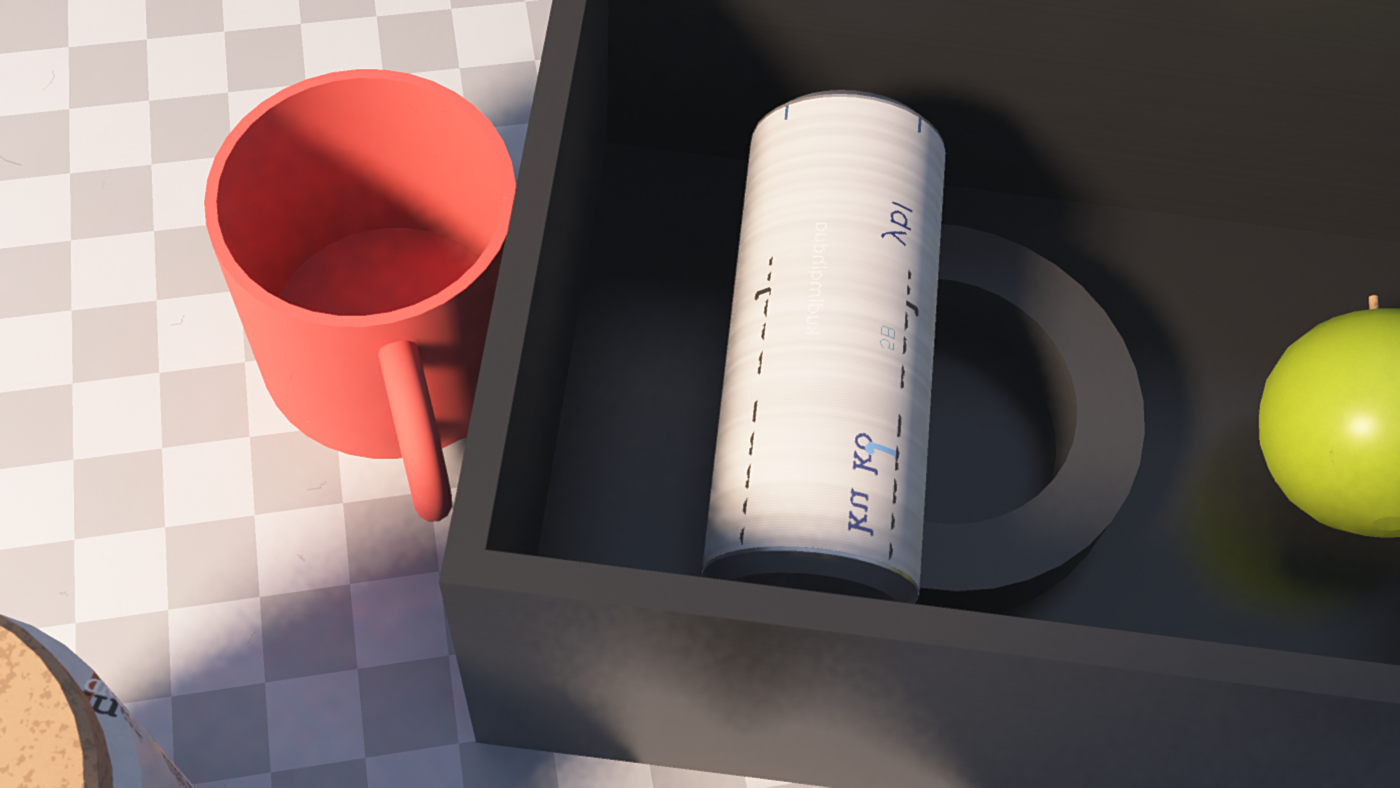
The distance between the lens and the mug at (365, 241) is 50.6 cm.
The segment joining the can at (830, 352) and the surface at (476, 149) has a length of 11.5 cm.
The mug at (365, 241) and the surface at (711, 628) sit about 21.4 cm from each other.
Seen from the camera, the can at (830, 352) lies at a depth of 40.9 cm.
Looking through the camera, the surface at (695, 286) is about 50.6 cm away.
